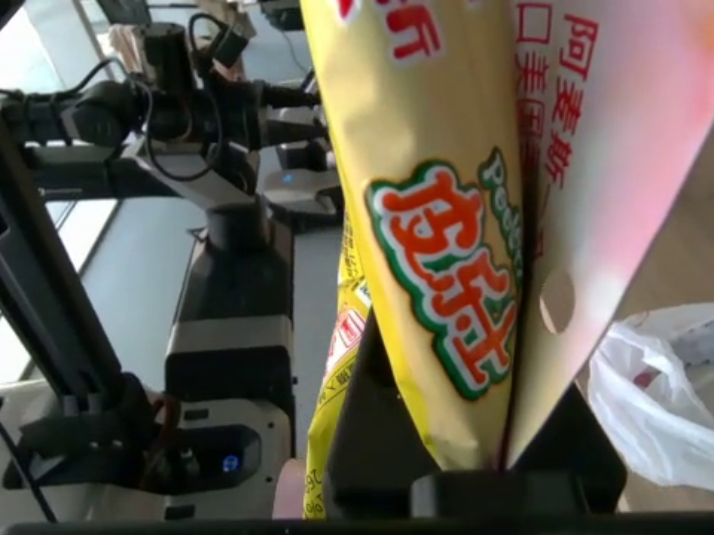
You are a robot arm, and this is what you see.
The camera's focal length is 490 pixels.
Operator: Of the two, pixel (240,189) and pixel (20,284), which is closest to the camera? Reply in plain English.
Robot: In the comparison between pixel (240,189) and pixel (20,284), the closer to the camera is pixel (20,284).
Operator: Of the two, pixel (107,486) and pixel (115,101), which is closest to the camera? Reply in plain English.
Robot: In the comparison between pixel (107,486) and pixel (115,101), the closer to the camera is pixel (107,486).
Operator: Of the two, pixel (203,476) and pixel (232,112), which is closest to the camera? Reply in plain English.
Robot: In the comparison between pixel (203,476) and pixel (232,112), the closer to the camera is pixel (203,476).
Operator: What's the range from the camera to pixel (150,121)? Reply in plain English.
Robot: Pixel (150,121) sits 58.6cm from the camera.
Operator: how far between pixel (240,189) and pixel (150,121)
Reply in plain English.
Robot: The estimated distance from pixel (150,121) to pixel (240,189) is 13.4cm.
Operator: Estimate how far pixel (20,284) lies from pixel (203,476) in the physical scene. Reply in plain English.
Robot: The straight-line distance between pixel (203,476) and pixel (20,284) is 28.8cm.
